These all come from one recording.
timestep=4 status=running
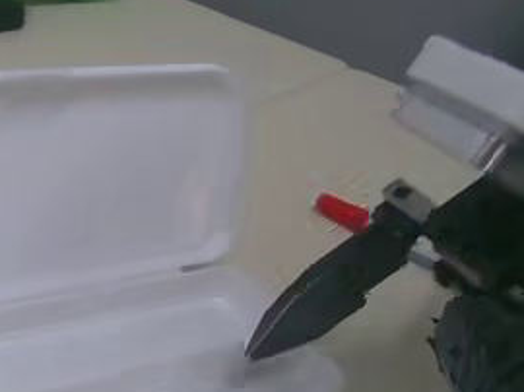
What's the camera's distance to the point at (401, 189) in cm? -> 29 cm
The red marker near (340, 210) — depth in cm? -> 45 cm
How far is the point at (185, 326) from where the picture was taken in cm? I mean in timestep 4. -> 33 cm
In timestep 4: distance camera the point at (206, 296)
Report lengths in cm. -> 35 cm
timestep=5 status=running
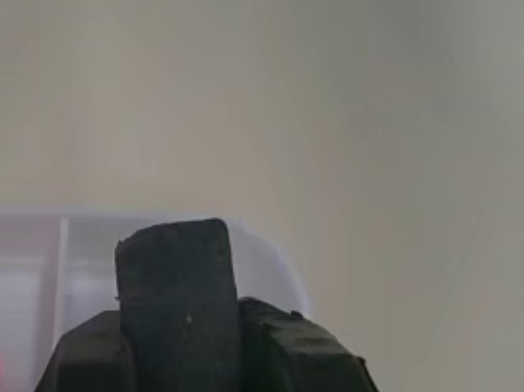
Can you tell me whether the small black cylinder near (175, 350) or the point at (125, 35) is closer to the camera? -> the small black cylinder near (175, 350)
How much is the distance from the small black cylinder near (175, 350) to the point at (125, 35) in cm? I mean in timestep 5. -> 10 cm
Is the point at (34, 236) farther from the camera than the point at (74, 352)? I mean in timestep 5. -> yes
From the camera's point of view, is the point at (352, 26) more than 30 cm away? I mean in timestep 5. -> no
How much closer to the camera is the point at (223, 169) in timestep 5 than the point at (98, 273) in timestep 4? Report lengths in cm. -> 18 cm
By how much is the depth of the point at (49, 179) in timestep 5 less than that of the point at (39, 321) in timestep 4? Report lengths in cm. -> 16 cm
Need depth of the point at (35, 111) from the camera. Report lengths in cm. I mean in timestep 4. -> 30 cm
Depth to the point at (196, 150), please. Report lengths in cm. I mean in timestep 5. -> 16 cm
